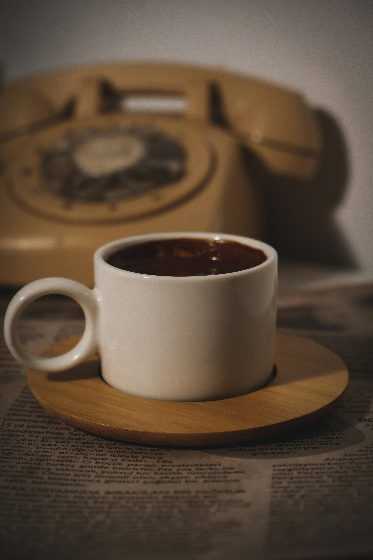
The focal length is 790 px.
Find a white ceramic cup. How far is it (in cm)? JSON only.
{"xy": [167, 327], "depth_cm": 26.3}
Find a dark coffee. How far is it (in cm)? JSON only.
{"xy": [187, 257], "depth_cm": 31.0}
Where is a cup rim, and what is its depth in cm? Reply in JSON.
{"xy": [176, 234], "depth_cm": 31.3}
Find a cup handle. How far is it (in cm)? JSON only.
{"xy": [45, 290], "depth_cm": 27.8}
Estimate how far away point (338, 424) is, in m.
0.279
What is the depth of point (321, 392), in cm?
27.7
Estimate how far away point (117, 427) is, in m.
0.256
